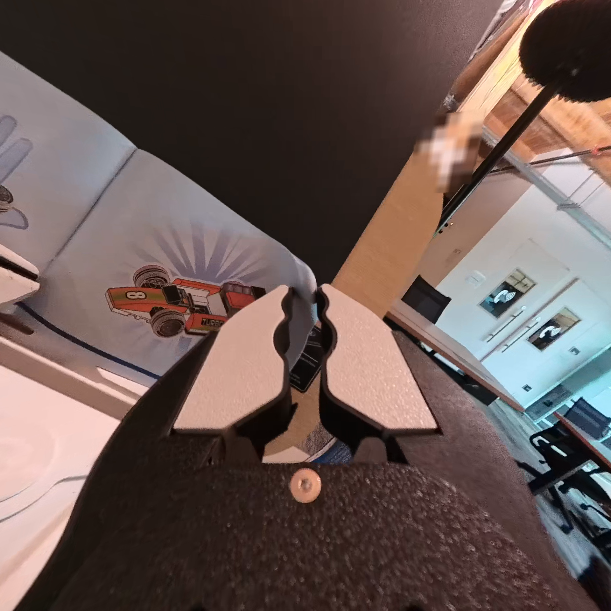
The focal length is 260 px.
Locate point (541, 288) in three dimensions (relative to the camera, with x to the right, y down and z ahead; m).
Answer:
(3.915, -0.282, 4.247)

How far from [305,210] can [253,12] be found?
0.360ft

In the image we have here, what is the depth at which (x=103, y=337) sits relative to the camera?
0.12m

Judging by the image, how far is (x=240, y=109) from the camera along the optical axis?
5.43 inches

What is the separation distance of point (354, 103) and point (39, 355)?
211 mm

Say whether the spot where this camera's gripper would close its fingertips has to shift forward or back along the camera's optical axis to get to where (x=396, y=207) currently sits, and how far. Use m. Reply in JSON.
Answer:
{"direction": "forward", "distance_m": 0.019}

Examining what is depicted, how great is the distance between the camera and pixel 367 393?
72mm

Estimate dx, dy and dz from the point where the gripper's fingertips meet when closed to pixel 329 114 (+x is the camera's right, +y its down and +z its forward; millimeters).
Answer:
(14, -102, 4)

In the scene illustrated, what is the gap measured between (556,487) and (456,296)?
2728mm

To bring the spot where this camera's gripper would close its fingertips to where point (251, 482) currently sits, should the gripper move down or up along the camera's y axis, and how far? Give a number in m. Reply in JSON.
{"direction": "down", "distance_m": 0.043}

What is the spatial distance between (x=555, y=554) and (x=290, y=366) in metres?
0.12

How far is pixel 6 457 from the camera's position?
0.651 ft

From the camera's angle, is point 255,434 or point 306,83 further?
point 306,83

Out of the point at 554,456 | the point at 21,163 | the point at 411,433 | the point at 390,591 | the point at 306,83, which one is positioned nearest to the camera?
the point at 390,591

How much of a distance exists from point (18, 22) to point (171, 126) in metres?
0.08

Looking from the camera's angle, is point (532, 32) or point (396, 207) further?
point (532, 32)

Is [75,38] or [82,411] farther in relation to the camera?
[82,411]

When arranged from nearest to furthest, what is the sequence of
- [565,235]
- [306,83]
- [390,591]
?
[390,591] < [306,83] < [565,235]

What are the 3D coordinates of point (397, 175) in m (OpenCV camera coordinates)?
(0.059, -0.083, 0.163)

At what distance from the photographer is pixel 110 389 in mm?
120

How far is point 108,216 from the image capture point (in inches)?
4.93

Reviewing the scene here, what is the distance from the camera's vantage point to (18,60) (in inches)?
4.72

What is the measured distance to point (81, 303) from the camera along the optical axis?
12.2cm

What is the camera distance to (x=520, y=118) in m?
1.00

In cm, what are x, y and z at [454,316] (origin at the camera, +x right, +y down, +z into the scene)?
(265.9, 19.6, 457.2)

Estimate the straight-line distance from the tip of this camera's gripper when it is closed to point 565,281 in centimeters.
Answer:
584.2

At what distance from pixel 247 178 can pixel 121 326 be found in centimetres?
9.9
